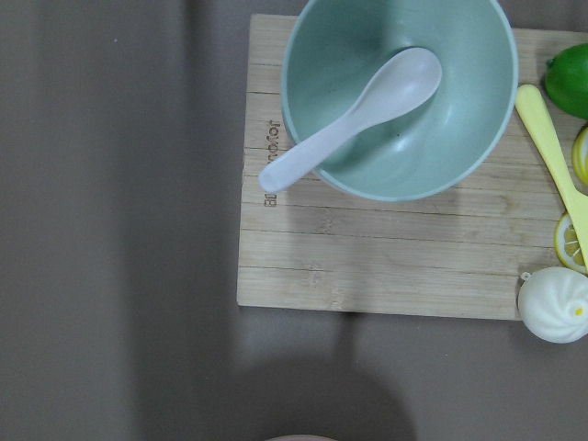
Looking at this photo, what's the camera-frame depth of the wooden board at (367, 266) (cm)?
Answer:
Roughly 35.5 centimeters from the viewpoint.
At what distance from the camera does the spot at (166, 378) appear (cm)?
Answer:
It's about 36.9 centimeters away.
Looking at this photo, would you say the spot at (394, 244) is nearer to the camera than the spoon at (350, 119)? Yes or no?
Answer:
No.
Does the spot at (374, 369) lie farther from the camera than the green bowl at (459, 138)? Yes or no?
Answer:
Yes.
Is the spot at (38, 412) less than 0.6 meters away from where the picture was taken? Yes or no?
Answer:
Yes.
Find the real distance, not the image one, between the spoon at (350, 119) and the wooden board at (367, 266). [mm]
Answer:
Approximately 142 millimeters.
